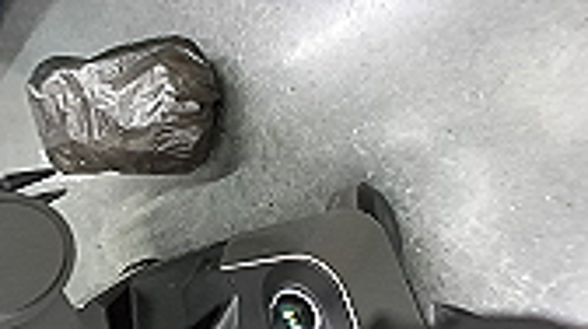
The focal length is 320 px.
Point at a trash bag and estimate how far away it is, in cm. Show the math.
Position in the image: (124, 103)
Edge pixels: (33, 105), (218, 105)
Apparent span = 218 - 33 = 185 px
Real span ~ 32.6 cm
Distance from the camera = focal length * real span / apparent span = 320 * 32.6 / 185 = 56.4 cm
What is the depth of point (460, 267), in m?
0.491
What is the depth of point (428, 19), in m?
0.471
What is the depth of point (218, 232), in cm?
72.1
